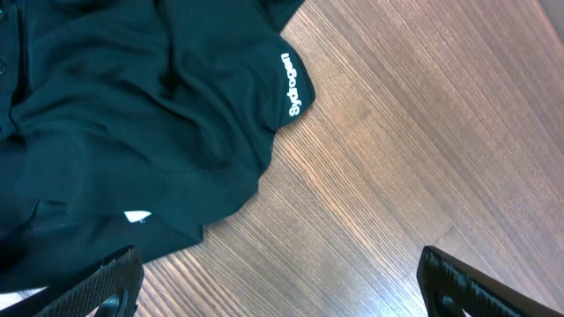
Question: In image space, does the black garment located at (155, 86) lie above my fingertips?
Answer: yes

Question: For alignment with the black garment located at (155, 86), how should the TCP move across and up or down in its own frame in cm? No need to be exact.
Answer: 9cm left, then 3cm up

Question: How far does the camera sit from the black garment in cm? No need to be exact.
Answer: 20cm

